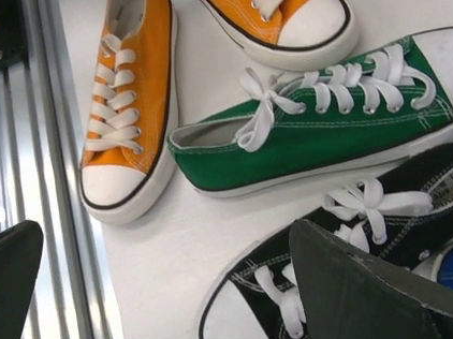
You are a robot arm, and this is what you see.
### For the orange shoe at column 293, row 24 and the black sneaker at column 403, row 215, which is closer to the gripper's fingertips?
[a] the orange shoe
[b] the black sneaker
b

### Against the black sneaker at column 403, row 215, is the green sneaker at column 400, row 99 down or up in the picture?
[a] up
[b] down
a

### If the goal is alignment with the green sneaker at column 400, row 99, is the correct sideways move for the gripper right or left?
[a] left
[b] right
b

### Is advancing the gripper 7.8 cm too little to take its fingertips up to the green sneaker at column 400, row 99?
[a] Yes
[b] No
a

